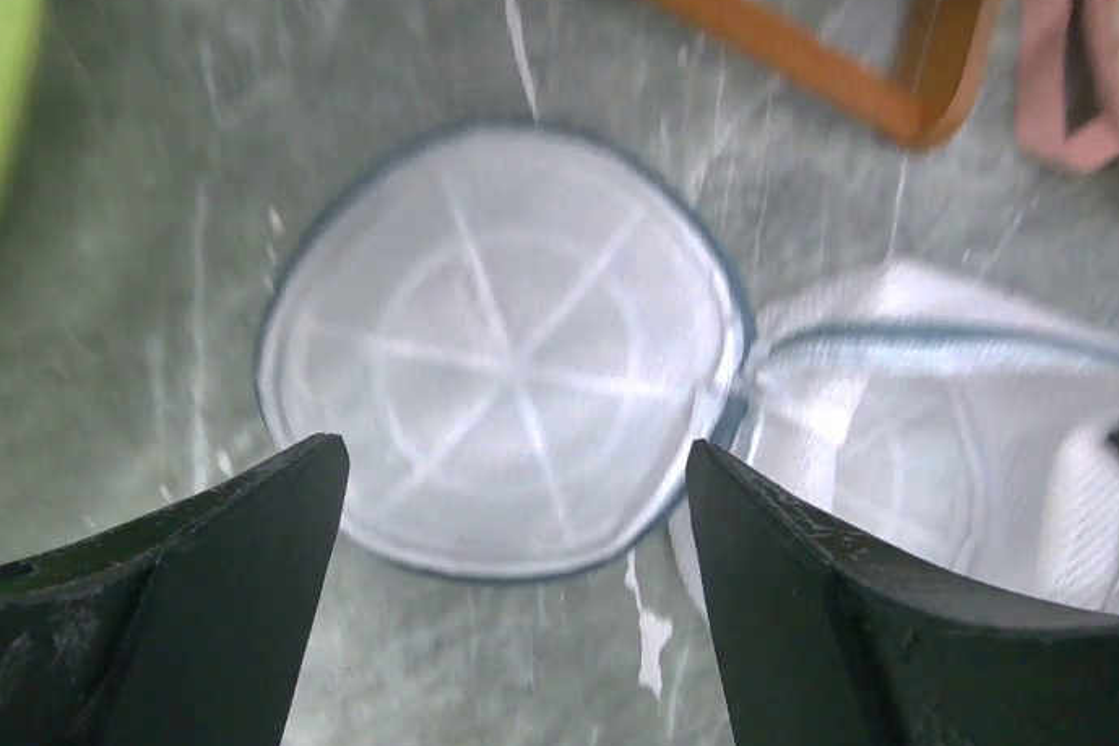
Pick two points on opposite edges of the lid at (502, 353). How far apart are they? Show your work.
Real size ≈ 15.9 cm
Opposite edges: (369, 179), (641, 534)
Size in the image = √((641 − 369)² + (534 − 179)²) = 447 px
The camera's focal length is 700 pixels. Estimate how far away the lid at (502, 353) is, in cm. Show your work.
Depth = focal length × real size ÷ size in the image = 700 × 15.9 ÷ 447 = 24.9 cm
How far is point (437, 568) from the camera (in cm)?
25.6
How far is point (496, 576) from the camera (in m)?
0.26
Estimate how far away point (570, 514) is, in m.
0.25
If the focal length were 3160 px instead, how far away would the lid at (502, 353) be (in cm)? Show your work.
Depth = focal length × real size ÷ size in the image = 3160 × 15.9 ÷ 447 = 112.4 cm
